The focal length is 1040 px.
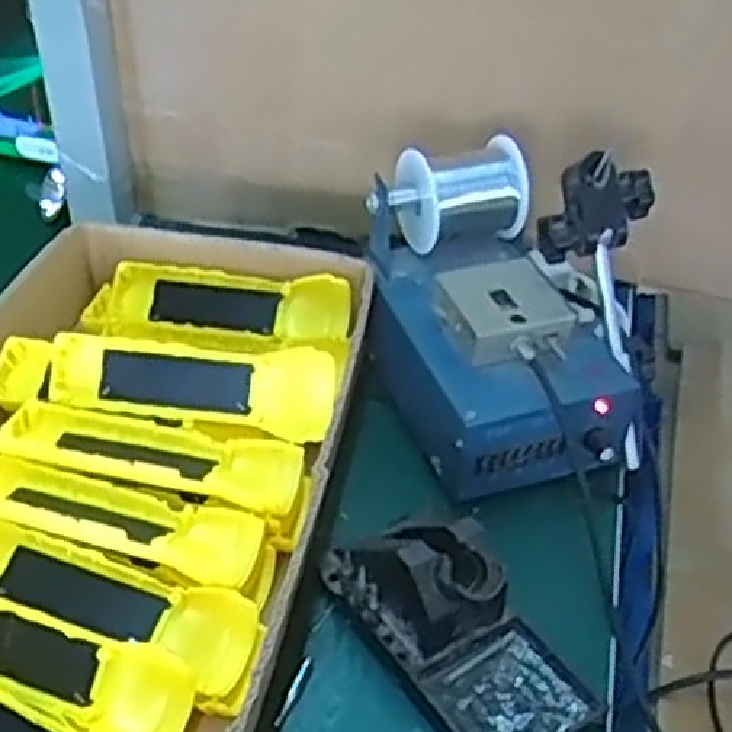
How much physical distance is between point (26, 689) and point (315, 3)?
1.651 feet

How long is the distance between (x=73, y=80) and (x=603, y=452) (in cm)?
46.6

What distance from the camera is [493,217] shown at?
2.303 feet

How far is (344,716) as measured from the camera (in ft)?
1.679

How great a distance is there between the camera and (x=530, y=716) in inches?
20.14

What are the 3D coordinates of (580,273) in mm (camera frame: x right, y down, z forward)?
(152, -64, 754)

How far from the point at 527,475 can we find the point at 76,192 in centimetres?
43.7

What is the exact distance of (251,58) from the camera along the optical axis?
78.4cm

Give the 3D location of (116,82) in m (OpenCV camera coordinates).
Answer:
(-0.189, -0.213, 0.802)

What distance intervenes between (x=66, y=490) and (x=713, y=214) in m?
0.495

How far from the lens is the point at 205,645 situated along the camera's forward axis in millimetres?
495

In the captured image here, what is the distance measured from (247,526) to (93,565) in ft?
0.266

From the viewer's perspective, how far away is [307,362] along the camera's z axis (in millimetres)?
591

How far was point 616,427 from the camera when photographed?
62.7cm

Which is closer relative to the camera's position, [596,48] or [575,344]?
[575,344]

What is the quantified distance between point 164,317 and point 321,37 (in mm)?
231

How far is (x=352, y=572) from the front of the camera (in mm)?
548

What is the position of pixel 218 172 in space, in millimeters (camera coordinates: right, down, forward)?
(-119, -154, 846)

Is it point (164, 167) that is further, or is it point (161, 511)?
point (164, 167)

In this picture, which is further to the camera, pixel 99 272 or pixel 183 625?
pixel 99 272

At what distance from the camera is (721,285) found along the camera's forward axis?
81.7 cm

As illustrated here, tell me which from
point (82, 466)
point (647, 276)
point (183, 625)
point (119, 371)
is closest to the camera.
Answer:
point (183, 625)

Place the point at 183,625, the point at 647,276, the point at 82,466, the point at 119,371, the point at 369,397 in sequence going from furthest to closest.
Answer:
the point at 647,276 → the point at 369,397 → the point at 119,371 → the point at 82,466 → the point at 183,625
